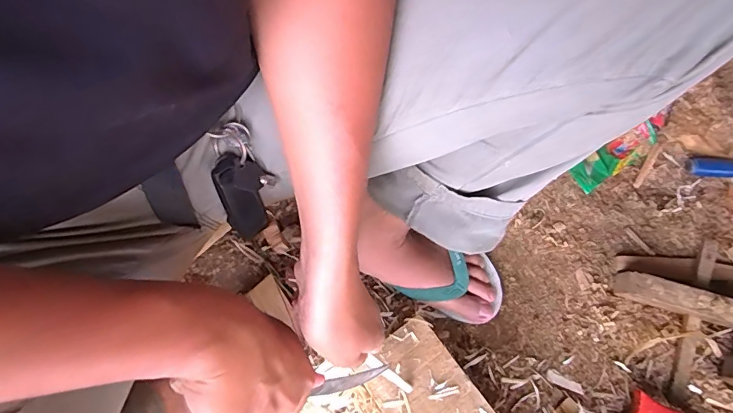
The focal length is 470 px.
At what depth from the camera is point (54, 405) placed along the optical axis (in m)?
0.291

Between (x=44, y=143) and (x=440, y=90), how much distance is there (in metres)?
0.217

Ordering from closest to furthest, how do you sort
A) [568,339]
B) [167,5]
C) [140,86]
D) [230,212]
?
[167,5]
[140,86]
[230,212]
[568,339]

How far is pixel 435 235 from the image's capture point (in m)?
0.460

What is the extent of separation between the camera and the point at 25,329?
234 millimetres

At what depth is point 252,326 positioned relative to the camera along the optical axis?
0.323 meters

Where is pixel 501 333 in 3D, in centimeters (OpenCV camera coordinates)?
(16.9, 15.9, 57.0)

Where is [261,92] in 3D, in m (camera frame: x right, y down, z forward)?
(-0.078, -0.085, 0.358)

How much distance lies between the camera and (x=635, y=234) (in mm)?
590

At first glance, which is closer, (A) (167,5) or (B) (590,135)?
(A) (167,5)

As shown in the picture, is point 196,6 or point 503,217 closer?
point 196,6

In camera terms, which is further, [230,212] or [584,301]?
[584,301]

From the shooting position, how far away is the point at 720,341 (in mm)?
525

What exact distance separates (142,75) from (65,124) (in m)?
0.038

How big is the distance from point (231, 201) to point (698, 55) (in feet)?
1.052

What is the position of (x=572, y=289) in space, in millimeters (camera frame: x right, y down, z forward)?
(265, 106, 579)

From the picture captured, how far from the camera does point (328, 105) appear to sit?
295 millimetres

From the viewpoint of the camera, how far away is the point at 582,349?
54.9 centimetres

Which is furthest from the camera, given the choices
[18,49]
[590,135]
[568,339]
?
[568,339]

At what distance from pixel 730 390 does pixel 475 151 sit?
0.429 metres

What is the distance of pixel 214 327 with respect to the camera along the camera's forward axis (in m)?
0.296

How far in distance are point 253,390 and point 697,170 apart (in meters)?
0.623

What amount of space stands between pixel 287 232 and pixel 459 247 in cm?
24.4
